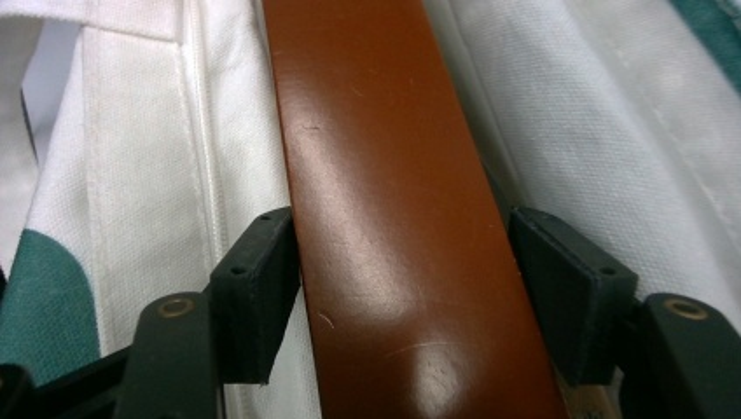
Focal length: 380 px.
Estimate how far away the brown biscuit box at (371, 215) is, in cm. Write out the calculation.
Real size ≈ 4.3 cm
Opposite edges: (297, 227), (490, 197)
Size in pixels = √((490 − 297)² + (227 − 197)²) = 195 px
Distance from the camera = focal length × real size / size in pixels = 380 × 4.3 / 195 = 8.4 cm
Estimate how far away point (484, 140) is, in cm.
11.7
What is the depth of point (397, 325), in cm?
7.5
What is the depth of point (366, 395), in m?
0.070
